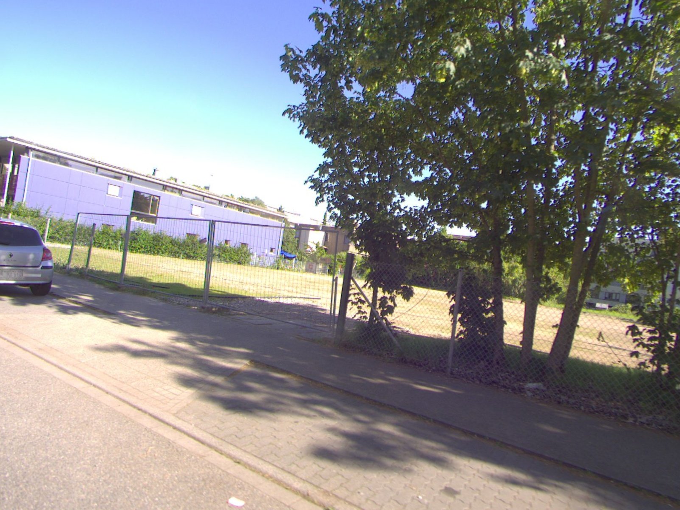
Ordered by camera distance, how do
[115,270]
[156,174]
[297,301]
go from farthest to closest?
[156,174], [115,270], [297,301]

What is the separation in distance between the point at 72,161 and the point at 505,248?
3992cm

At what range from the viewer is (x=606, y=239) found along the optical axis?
25.9ft

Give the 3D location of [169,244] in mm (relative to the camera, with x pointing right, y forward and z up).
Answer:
(-13422, 34070, 762)

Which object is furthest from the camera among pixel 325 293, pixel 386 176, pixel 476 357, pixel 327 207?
pixel 325 293

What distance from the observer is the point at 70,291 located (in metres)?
10.1

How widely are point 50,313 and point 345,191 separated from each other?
18.7 ft

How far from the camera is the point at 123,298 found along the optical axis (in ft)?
33.0

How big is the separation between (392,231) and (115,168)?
3887 cm

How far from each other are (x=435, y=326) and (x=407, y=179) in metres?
5.71

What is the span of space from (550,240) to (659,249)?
1.66 m

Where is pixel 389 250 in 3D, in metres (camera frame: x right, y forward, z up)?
(0.89, 7.38, 0.08)

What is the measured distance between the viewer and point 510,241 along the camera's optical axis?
6.55 meters

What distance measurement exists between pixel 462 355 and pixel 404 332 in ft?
11.7

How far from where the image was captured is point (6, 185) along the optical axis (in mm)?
33548

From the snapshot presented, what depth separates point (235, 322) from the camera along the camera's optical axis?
886 centimetres

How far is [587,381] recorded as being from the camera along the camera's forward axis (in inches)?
247

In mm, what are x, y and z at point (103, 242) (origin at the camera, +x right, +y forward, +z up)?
(-16333, 29983, 831)

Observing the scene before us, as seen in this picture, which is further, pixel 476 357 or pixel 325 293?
pixel 325 293

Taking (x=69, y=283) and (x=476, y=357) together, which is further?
(x=69, y=283)

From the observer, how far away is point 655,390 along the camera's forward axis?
216 inches

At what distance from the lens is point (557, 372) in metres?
5.98

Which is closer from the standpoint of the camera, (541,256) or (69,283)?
(541,256)
